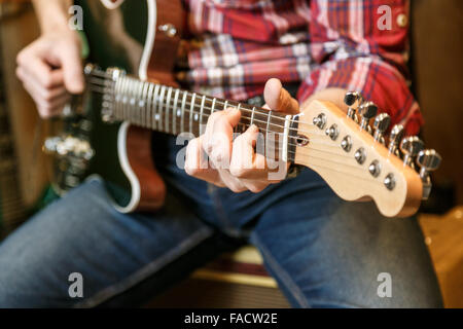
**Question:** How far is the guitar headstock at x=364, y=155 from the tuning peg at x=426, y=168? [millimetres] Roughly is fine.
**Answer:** 62 millimeters.

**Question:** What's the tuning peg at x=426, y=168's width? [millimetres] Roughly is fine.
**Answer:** 15 millimeters.

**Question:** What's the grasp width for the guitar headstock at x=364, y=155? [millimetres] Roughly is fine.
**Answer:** 94 millimeters.

